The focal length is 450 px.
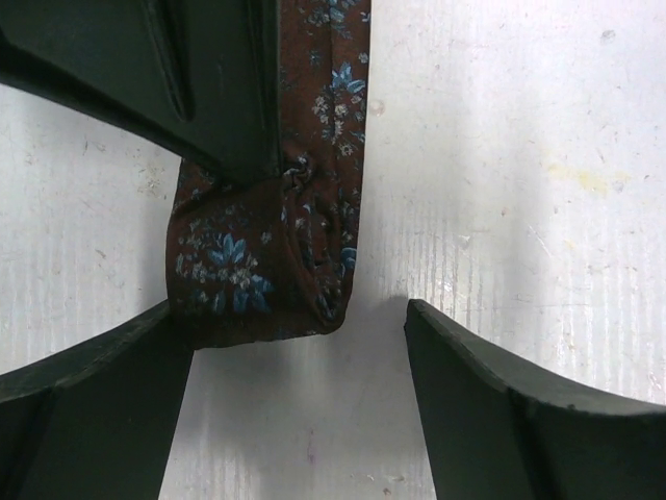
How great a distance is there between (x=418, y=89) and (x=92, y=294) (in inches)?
5.25

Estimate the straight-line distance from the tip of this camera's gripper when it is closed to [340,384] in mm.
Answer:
30

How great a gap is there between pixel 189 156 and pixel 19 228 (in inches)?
3.09

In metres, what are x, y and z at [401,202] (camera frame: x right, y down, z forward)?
(0.023, -0.016, 0.157)

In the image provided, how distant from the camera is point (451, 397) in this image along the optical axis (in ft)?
0.33

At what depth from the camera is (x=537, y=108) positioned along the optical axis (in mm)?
162

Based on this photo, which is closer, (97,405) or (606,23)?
(97,405)

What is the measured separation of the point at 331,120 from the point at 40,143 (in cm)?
10.1

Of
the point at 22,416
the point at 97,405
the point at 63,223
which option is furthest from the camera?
the point at 63,223

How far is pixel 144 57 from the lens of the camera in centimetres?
9.6

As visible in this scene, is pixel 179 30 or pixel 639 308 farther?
pixel 639 308

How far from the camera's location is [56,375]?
0.257 feet

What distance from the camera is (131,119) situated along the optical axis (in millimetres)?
105

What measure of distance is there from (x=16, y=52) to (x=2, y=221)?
3.43 inches

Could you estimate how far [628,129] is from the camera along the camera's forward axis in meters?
0.16

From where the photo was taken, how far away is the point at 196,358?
150mm

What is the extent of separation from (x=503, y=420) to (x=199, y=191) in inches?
3.80

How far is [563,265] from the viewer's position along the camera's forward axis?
15.9 centimetres

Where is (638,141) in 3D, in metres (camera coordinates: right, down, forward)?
(0.108, -0.039, 0.163)

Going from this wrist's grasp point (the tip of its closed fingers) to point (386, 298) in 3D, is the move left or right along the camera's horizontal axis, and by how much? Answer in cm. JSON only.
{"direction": "right", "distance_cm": 2.9}

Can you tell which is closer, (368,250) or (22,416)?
(22,416)

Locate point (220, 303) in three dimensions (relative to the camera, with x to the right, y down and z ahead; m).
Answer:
(-0.029, 0.014, 0.116)

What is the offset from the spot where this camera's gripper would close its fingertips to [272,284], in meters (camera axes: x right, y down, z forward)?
(-0.004, -0.010, -0.035)

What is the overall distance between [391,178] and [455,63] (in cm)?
4.7

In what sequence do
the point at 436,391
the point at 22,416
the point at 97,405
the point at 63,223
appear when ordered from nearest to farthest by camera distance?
the point at 22,416 → the point at 97,405 → the point at 436,391 → the point at 63,223

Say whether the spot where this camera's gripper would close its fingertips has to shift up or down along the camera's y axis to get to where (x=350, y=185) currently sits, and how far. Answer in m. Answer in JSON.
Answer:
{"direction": "up", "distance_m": 0.040}

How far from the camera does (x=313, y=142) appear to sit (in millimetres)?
145
